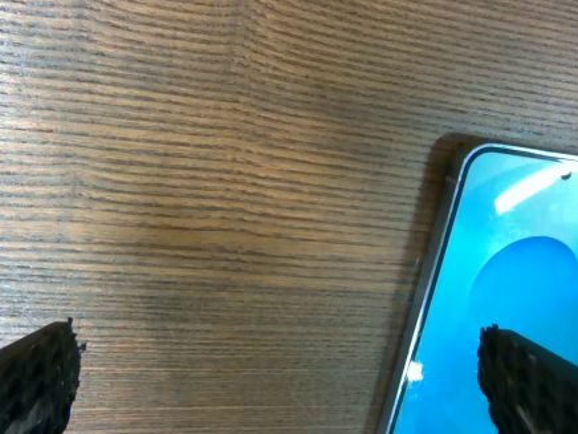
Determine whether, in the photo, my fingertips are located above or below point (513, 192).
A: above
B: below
B
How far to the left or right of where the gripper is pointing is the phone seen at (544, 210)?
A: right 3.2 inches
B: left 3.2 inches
A
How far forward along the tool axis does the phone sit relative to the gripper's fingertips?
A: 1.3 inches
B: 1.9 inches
B
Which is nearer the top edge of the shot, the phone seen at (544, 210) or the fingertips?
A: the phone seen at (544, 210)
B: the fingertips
A
